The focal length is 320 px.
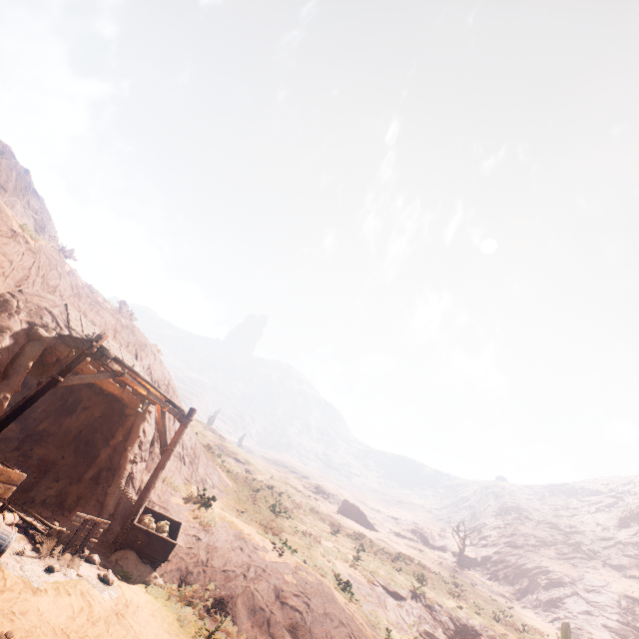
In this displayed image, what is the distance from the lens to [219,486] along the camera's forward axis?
651 inches

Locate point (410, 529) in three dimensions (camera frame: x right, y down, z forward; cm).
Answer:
(1715, 3945, 5997)

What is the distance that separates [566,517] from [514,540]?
18322 mm

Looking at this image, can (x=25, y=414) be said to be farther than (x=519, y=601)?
No

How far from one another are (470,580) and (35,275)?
5454 centimetres

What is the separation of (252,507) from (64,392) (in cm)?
1093

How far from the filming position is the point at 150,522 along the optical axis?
10.1 meters

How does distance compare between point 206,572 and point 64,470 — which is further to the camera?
point 64,470

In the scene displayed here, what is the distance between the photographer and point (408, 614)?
18.3 metres

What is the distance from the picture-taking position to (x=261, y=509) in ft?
57.6

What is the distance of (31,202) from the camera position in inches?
1447

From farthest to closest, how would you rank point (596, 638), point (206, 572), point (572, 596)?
point (572, 596) > point (596, 638) > point (206, 572)

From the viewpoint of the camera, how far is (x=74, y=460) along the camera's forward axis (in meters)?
13.1

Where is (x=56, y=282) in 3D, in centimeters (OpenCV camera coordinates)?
(-1012, -144, 1229)

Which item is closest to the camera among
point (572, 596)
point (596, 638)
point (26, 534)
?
point (26, 534)

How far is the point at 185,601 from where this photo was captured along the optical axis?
9359 millimetres

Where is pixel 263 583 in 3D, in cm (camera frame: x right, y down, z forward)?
(-184, 863, 1044)

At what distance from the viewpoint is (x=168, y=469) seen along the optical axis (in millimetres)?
14031

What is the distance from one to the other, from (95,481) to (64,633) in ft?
24.1

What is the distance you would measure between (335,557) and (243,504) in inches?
289

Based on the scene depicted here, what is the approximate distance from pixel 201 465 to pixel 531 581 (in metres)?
50.0

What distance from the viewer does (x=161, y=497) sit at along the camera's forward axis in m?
12.5

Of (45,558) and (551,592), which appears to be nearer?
(45,558)
